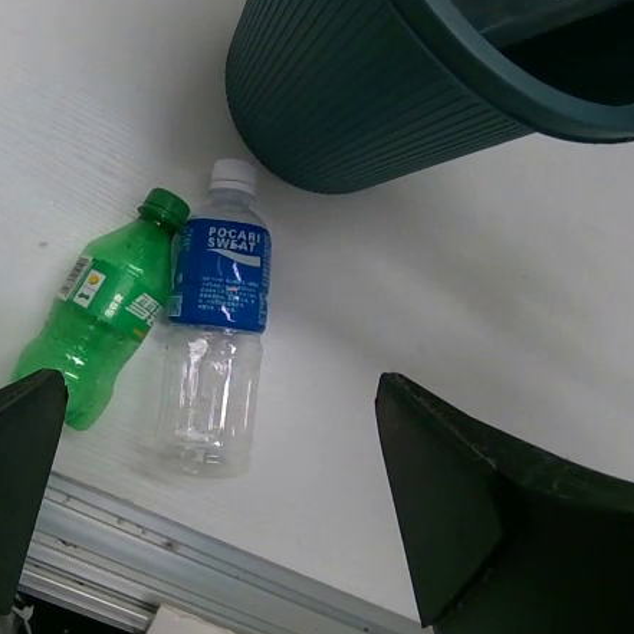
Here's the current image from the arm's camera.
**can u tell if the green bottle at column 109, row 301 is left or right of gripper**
left

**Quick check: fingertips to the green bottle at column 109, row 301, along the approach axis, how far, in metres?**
0.138 m

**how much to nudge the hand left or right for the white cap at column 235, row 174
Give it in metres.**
right by 0.002 m

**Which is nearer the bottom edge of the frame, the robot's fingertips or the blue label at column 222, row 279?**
the robot's fingertips

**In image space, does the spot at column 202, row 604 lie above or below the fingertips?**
below

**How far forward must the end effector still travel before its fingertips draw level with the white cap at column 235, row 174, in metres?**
0.233 m

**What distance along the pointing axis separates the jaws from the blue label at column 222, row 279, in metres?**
0.163 m

